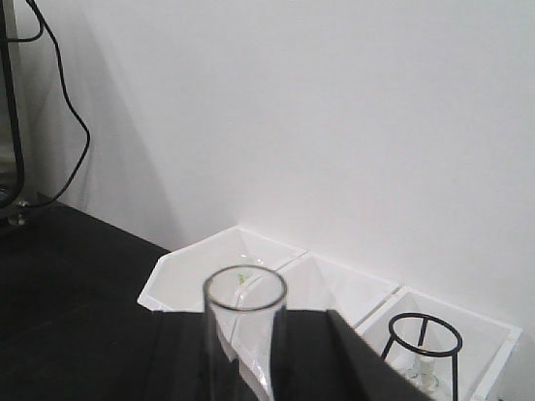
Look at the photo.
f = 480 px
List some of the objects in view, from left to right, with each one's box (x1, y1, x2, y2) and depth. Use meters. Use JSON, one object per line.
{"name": "white plastic bin", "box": [138, 227, 306, 312], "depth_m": 0.771}
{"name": "white plastic bin", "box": [280, 253, 398, 327], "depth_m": 0.769}

